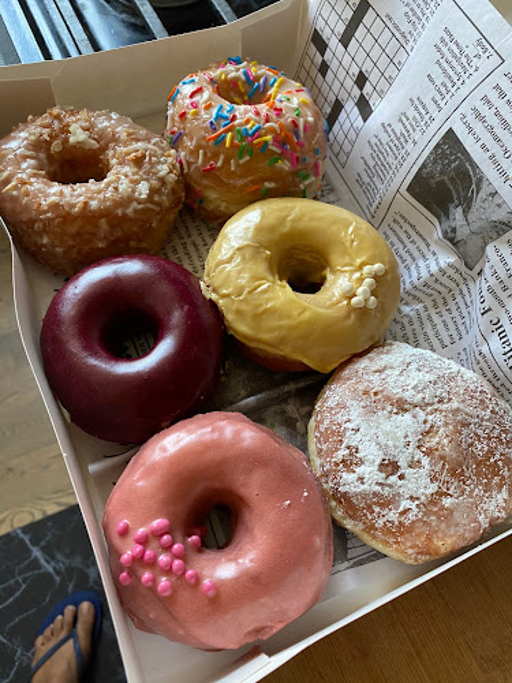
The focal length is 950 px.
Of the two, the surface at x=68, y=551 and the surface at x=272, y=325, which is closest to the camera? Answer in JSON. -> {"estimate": "surface at x=272, y=325"}
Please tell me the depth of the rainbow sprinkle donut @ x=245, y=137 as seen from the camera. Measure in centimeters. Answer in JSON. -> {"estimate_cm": 45.6}
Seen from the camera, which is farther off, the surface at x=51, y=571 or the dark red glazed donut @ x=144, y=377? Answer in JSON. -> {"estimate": "surface at x=51, y=571"}
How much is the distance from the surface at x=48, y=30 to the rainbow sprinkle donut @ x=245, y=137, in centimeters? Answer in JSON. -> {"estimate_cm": 13.3}
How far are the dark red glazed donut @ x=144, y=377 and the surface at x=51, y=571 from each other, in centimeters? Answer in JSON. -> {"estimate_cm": 15.3}
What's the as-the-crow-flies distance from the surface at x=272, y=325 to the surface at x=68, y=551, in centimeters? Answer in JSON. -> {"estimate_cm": 18.0}
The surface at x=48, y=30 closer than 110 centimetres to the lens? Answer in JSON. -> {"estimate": true}
